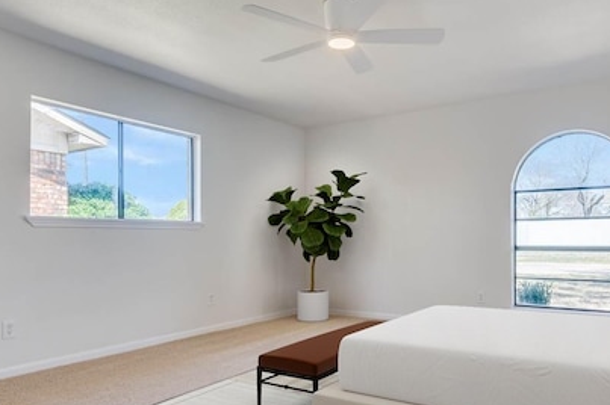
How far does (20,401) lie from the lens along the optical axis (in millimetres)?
3191

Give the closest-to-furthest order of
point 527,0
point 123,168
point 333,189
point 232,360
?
point 527,0 → point 232,360 → point 123,168 → point 333,189

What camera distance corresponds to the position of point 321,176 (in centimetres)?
670

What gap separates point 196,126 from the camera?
5410mm

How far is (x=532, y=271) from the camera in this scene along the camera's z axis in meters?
4.88

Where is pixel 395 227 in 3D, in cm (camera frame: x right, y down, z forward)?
(125, 35, 590)

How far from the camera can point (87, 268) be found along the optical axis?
435 cm

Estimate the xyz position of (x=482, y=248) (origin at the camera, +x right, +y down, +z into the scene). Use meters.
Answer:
(2.15, 0.56, 5.12)

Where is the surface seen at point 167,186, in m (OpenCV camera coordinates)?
(-1.49, -0.15, 5.23)

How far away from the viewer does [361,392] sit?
2.15 m

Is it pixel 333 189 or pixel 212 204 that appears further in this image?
pixel 333 189

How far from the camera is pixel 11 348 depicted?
151 inches

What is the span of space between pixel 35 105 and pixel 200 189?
1.72 m

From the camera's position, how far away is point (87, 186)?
14.8 ft

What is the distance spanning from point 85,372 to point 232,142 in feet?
10.1

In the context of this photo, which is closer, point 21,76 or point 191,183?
point 21,76

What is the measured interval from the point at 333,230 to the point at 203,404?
10.4 ft

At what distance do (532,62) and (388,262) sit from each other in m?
3.00

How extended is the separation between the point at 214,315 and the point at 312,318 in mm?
1281

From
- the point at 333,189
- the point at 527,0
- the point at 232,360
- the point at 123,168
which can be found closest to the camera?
the point at 527,0

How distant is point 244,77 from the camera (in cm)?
481

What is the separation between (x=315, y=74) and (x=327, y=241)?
2216mm

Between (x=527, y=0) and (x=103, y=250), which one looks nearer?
(x=527, y=0)
